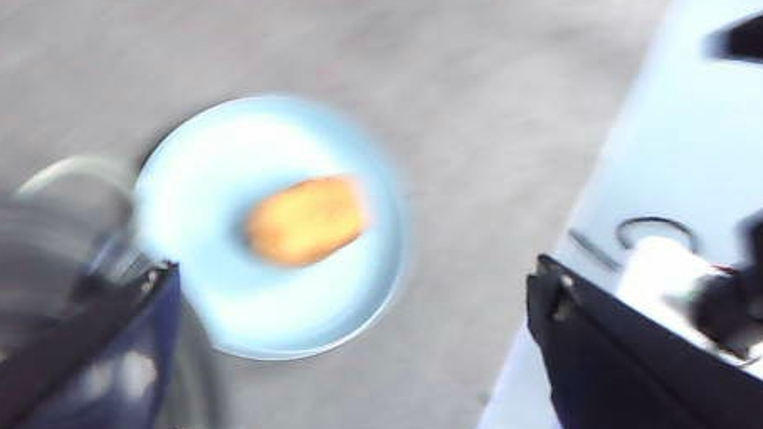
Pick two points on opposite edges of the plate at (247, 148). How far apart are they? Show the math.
Real size ≈ 20.1 cm
Edge pixels: (198, 114), (360, 331)
Size in pixels = sqrt((360 - 198)^2 + (331 - 114)^2) = 271 px
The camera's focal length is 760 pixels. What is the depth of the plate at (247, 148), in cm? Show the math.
Distance = focal length * real size / size in pixels = 760 * 20.1 / 271 = 56.4 cm
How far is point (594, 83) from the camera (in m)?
0.727
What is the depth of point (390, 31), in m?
0.692
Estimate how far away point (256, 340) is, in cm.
51.8
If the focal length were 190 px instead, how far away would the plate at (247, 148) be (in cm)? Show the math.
Distance = focal length * real size / size in pixels = 190 * 20.1 / 271 = 14.1 cm
